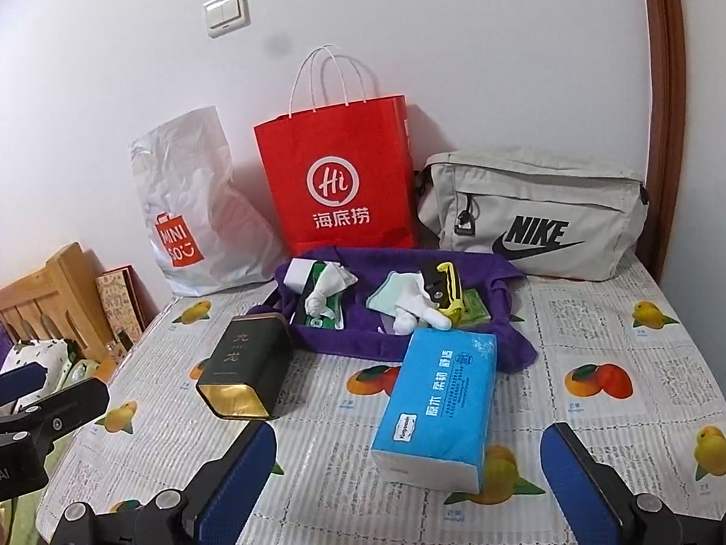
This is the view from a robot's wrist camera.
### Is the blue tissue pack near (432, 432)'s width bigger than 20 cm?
no

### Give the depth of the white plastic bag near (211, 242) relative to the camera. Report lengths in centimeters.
52.1

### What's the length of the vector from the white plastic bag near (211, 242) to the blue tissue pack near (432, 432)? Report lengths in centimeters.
46.8

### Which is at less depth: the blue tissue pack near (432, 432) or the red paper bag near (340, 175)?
blue tissue pack

